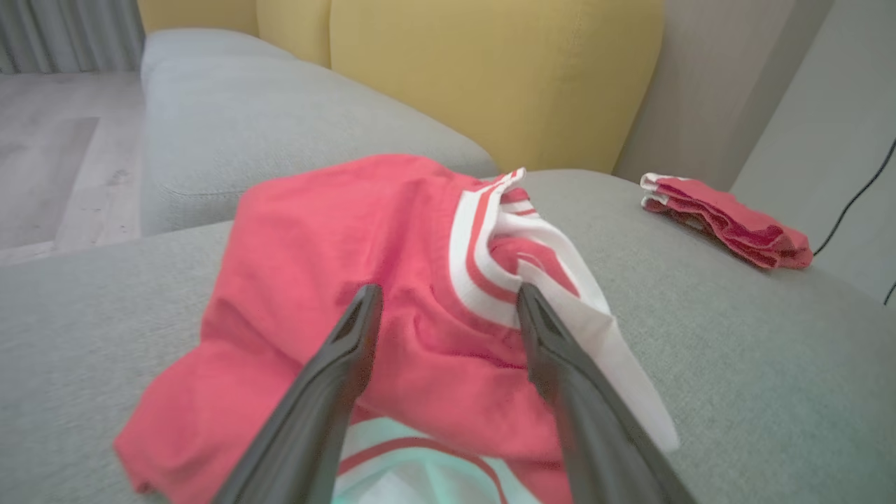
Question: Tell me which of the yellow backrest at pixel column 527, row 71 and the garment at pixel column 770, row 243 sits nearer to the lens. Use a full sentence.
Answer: For the yellow backrest at pixel column 527, row 71 versus the garment at pixel column 770, row 243, closer to the camera is the garment.

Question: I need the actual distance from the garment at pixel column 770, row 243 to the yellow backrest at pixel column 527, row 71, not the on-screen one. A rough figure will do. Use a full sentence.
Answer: In the real scene, the garment at pixel column 770, row 243 and the yellow backrest at pixel column 527, row 71 are separated by 49 centimetres, point to point.

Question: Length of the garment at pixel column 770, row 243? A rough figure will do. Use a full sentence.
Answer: End to end, the garment at pixel column 770, row 243 spans about 21 centimetres.

